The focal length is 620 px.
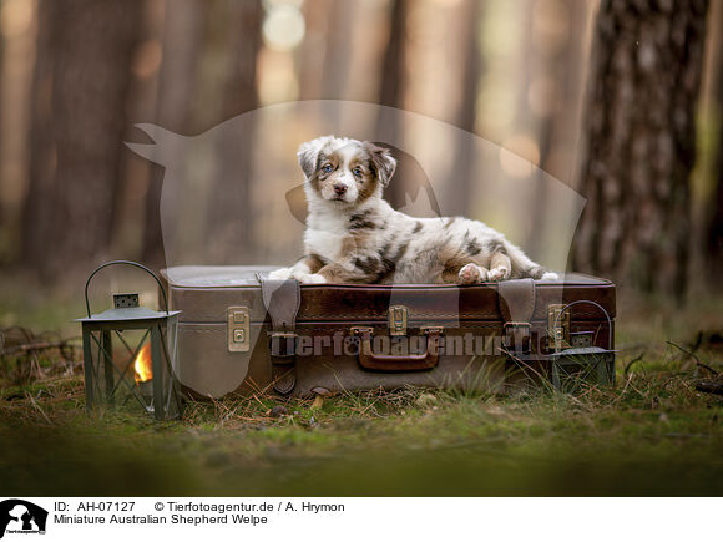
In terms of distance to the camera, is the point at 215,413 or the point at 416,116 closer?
the point at 215,413

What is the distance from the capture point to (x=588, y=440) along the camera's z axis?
2.31 metres

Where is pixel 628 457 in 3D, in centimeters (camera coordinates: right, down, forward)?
(92, 65, 215)

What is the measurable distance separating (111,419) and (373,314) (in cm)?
125

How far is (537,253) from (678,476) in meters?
9.45

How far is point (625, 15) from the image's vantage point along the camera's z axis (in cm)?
511

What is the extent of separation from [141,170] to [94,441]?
8252mm

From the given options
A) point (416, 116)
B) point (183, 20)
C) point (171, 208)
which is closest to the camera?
point (171, 208)

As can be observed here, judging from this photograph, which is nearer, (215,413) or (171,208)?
(215,413)

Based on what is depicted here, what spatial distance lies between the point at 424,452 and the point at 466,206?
11.9 m

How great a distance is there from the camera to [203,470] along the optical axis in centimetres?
213

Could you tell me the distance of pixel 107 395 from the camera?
286 cm

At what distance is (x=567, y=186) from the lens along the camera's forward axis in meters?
6.41

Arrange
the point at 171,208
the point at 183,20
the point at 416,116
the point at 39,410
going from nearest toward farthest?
1. the point at 39,410
2. the point at 171,208
3. the point at 416,116
4. the point at 183,20

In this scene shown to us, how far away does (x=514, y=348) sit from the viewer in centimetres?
303

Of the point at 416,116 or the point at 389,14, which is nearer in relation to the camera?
the point at 416,116

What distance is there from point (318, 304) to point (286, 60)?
1597 cm

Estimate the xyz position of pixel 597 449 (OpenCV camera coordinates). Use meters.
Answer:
(0.84, 0.64, 2.22)

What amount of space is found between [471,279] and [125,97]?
278 inches

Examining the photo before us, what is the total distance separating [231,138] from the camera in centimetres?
792

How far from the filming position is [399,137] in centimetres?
751

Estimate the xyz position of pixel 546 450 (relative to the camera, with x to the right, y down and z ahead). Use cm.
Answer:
(66, 64, 224)

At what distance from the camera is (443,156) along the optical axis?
12601 millimetres
